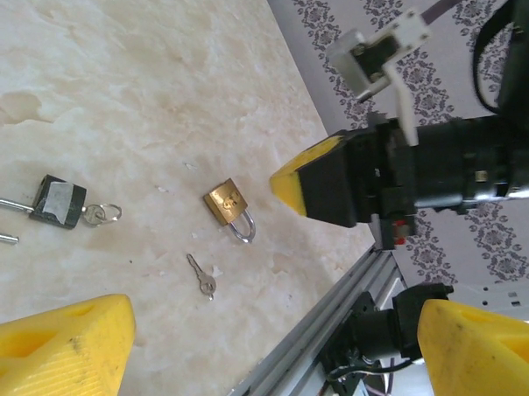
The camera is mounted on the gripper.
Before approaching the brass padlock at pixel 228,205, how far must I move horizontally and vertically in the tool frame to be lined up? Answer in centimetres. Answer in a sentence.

To line the gripper up with the brass padlock at pixel 228,205 in its own frame, it should move 5.3 centimetres left and 10.8 centimetres down.

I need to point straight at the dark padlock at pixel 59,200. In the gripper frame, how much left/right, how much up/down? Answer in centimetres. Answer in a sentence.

In the gripper's frame, pointing the fingers straight at the dark padlock at pixel 59,200 calls for a shift of 15.1 centimetres left and 4.0 centimetres down.

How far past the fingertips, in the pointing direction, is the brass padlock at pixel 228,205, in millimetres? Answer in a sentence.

Along where the gripper points, the separation between its tips and the brass padlock at pixel 228,205 is 258 millimetres.

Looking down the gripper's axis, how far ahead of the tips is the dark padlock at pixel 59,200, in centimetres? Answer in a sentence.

Moving straight along its axis, the tool tip reaches the level of the dark padlock at pixel 59,200 after 14.0 centimetres.

